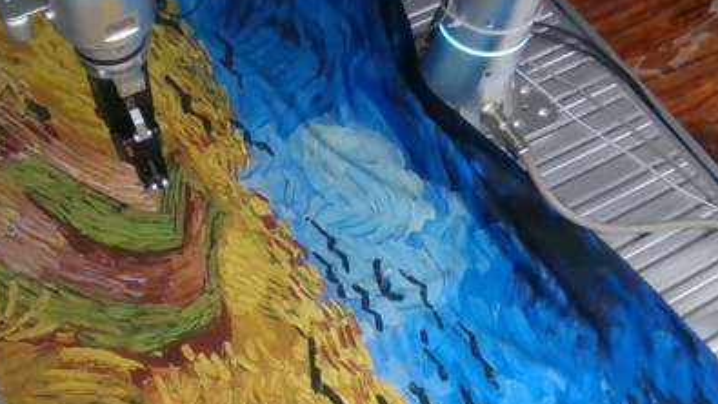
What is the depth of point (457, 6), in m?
1.042
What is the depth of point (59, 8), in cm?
70.6
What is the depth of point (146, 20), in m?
0.743
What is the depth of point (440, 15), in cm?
109.1
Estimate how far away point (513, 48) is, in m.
1.081
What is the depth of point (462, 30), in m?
1.060
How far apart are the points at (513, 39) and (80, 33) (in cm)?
58.5
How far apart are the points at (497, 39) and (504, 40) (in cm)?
1.2
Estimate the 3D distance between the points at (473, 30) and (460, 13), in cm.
2.6
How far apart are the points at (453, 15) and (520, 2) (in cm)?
8.8
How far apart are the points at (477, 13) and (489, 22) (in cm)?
2.0
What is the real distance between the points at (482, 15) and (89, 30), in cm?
52.4
